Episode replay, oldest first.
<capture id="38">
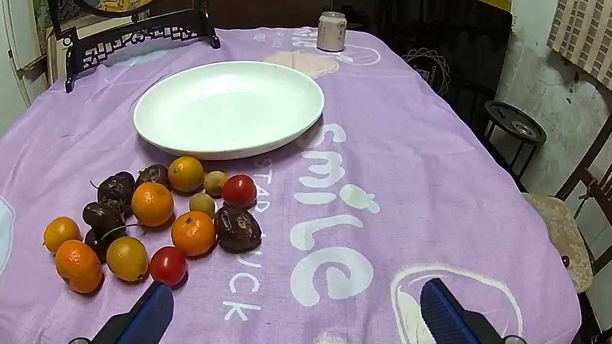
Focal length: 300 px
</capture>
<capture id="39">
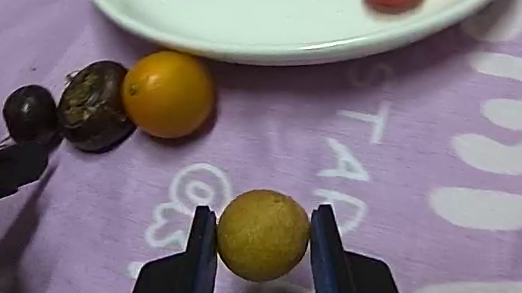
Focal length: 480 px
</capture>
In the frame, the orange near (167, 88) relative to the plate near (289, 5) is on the left.
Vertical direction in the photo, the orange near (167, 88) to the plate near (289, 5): up.
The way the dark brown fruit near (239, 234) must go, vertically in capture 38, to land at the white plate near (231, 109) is up.
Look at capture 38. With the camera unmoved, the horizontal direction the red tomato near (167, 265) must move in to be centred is right.
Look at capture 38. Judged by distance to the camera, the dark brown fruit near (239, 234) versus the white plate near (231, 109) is closer.
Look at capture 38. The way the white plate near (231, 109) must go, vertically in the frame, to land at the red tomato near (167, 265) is down.
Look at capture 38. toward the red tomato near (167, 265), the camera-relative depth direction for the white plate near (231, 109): closer
